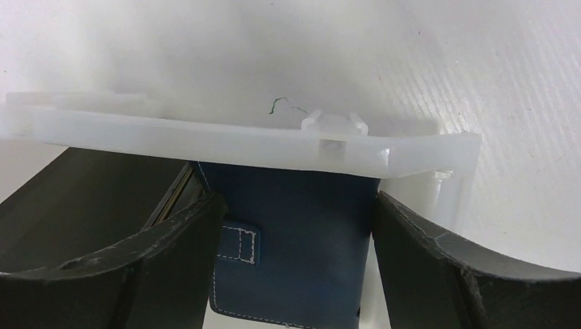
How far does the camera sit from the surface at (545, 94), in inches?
6.0 in
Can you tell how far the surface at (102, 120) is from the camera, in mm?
106 mm
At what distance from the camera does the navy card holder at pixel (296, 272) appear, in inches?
5.8 in
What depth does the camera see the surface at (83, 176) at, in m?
0.142 m
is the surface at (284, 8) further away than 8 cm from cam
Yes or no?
Yes
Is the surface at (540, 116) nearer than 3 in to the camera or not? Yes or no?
No
